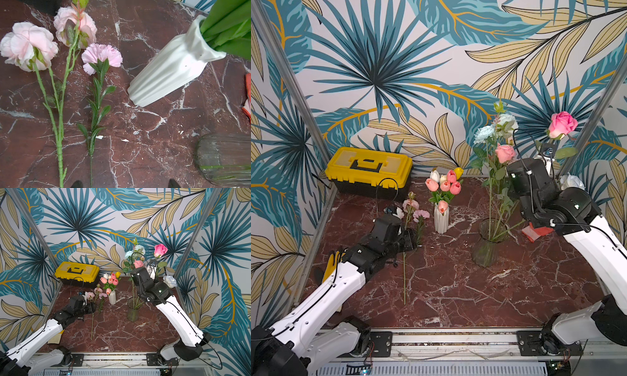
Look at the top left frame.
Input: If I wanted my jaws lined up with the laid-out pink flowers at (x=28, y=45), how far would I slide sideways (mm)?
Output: Should be 141 mm to the left.
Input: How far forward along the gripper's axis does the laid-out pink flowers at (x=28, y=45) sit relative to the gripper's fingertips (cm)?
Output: Roughly 16.6 cm.
